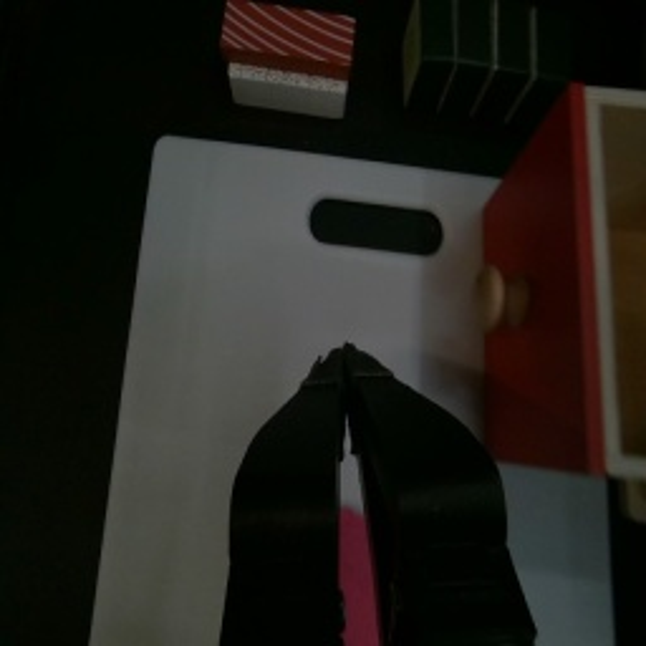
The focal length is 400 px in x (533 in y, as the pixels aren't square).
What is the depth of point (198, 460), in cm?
19.6
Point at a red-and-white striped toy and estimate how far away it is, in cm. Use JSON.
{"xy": [286, 23], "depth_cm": 21.0}
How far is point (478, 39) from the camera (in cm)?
20.4
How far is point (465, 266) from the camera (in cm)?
21.6
